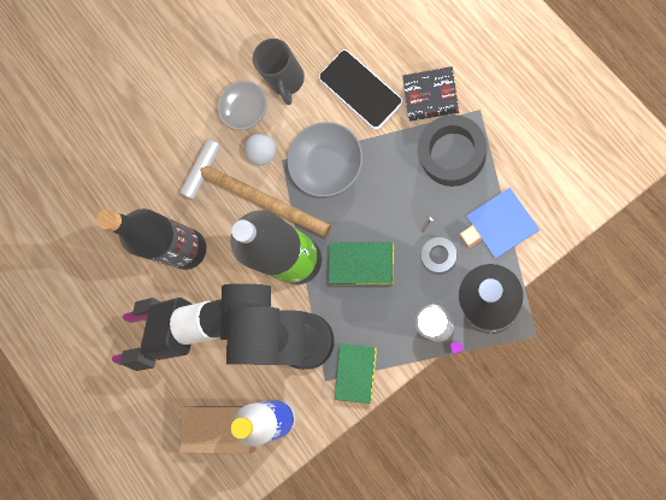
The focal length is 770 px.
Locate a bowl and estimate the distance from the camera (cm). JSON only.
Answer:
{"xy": [324, 159], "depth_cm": 137.6}

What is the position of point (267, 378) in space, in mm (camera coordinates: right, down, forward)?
(-113, 224, 1345)

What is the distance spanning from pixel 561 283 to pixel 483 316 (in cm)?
120.1

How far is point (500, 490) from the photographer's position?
2.108 meters

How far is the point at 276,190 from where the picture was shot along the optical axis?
4.565 feet

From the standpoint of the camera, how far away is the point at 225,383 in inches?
53.51

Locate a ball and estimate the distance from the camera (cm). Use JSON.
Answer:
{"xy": [260, 148], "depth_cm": 135.1}

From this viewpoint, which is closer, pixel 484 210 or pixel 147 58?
pixel 484 210

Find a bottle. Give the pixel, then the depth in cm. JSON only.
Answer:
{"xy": [263, 422], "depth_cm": 117.3}

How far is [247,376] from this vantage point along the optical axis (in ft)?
4.439

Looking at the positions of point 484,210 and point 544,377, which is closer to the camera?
point 484,210

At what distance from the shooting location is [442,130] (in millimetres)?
1313

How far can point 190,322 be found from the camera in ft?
3.873

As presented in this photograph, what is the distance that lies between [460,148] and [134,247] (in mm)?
572

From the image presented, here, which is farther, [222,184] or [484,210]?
[222,184]

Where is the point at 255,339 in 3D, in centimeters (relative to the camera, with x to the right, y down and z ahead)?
(-10.6, 12.3, 106.8)

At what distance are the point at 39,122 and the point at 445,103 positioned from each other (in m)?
0.784

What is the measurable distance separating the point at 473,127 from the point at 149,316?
24.29 inches

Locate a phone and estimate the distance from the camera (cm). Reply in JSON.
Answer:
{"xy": [360, 89], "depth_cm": 137.8}

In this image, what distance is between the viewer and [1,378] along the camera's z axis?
8.049 ft

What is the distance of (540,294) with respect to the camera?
85.07 inches
